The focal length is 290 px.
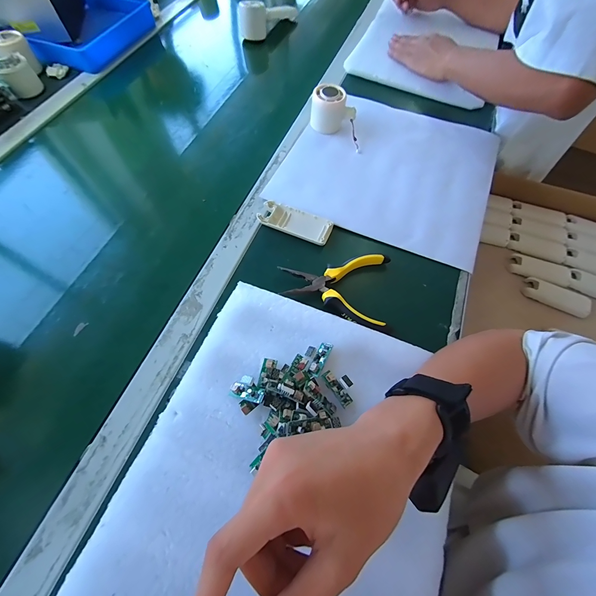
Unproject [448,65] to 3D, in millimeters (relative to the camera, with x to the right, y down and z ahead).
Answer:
(277, -428, 533)

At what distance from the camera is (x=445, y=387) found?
0.220 metres

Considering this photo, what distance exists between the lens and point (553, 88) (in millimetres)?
379

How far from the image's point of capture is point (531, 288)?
0.527 metres

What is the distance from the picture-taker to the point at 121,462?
0.948ft

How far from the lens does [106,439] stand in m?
0.297

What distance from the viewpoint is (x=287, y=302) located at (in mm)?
344

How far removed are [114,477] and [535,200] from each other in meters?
0.839

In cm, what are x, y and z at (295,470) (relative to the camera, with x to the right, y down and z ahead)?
(-0.2, 9.3, 15.6)

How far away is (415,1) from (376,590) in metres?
1.051

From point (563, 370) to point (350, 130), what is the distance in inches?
17.83

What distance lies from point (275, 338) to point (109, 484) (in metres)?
0.212

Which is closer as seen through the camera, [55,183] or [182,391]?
[182,391]

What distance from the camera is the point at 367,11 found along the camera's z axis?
28.20 inches

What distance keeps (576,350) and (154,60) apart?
154.4 centimetres

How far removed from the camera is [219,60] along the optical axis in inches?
50.24

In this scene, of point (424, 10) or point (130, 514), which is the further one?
point (424, 10)

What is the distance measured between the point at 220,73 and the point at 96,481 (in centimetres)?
157.6

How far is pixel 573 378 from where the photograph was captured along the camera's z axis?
240 millimetres

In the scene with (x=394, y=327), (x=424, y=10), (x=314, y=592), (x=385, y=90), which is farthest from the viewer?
(x=424, y=10)

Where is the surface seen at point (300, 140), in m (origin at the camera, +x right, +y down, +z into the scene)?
(0.004, -0.273, 0.503)

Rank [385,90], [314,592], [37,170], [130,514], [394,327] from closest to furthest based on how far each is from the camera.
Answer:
1. [314,592]
2. [130,514]
3. [394,327]
4. [385,90]
5. [37,170]

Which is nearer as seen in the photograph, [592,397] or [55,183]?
[592,397]
